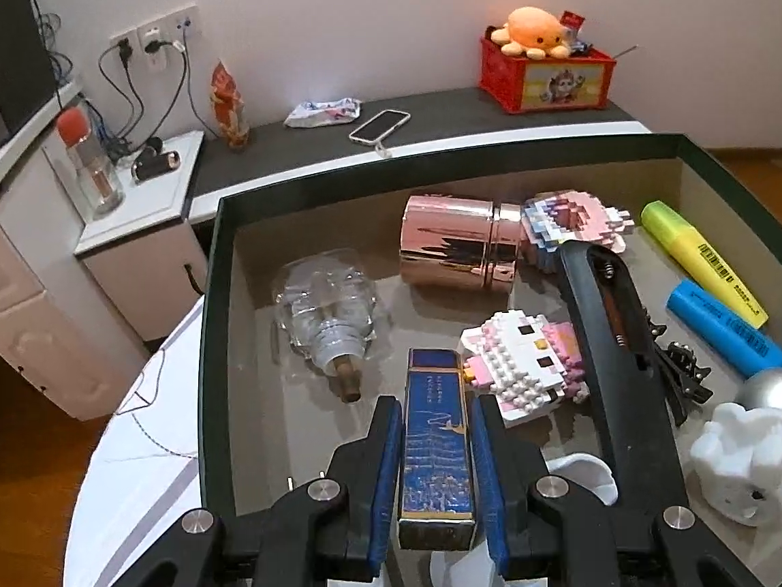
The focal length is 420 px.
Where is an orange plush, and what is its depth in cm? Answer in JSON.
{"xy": [535, 32], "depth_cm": 84.8}
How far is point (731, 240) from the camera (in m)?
0.207
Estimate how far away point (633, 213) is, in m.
0.248
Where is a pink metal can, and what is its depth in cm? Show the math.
Location: (455, 241)
Opposite edges: (400, 237), (518, 247)
Span in the image = sqrt((518 - 400)^2 + (247 - 237)^2) = 118 px
True span ≈ 5.2 cm
Distance from the camera = focal length * true span / span in the image = 420 * 5.2 / 118 = 18.5 cm
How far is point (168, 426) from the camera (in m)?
0.165
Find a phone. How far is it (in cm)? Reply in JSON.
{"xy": [383, 124], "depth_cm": 96.2}
